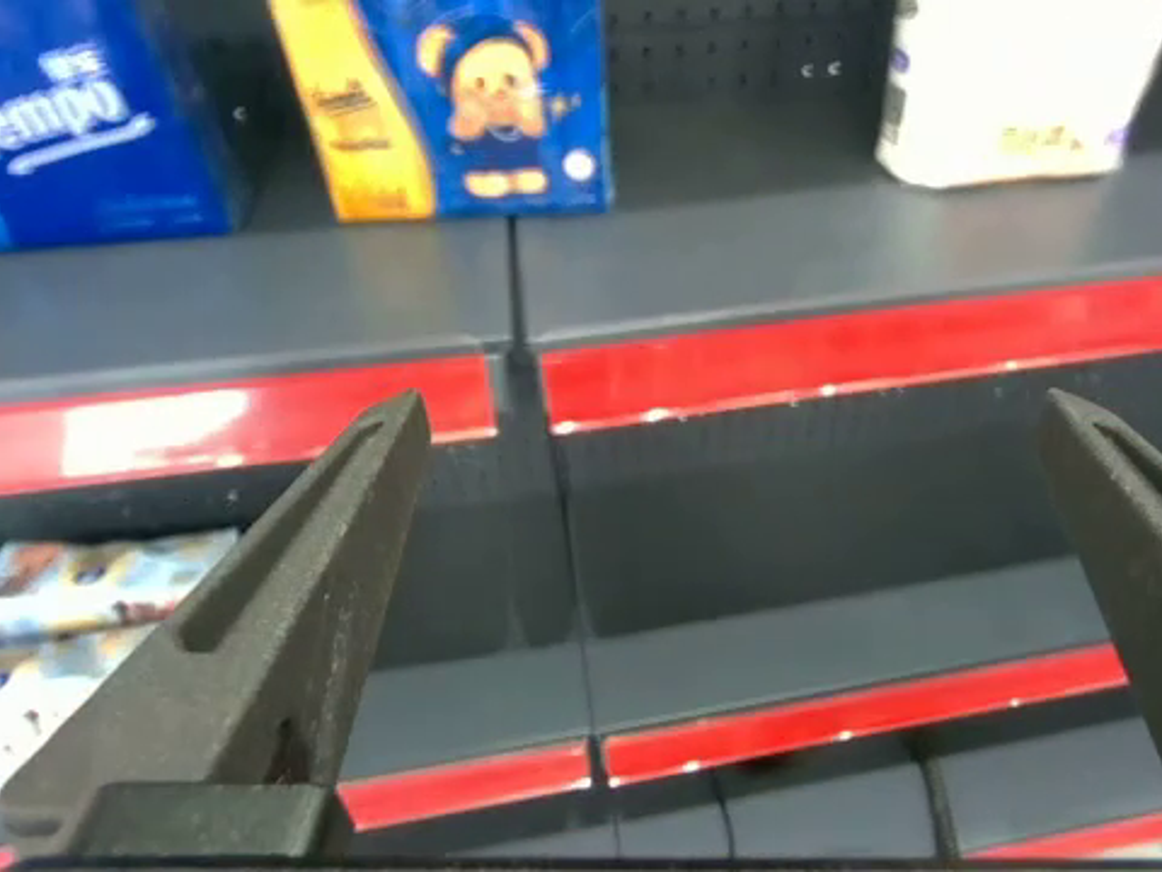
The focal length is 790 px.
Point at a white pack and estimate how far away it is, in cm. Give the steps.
Pixel: (1017, 90)
Edges: (887, 94), (1143, 94)
Apparent span = 1143 - 887 = 256 px
True span ≈ 15.3 cm
Depth = focal length × true span / apparent span = 790 × 15.3 / 256 = 47.2 cm
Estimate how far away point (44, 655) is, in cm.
65.2
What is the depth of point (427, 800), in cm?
65.6
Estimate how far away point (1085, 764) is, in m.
1.06
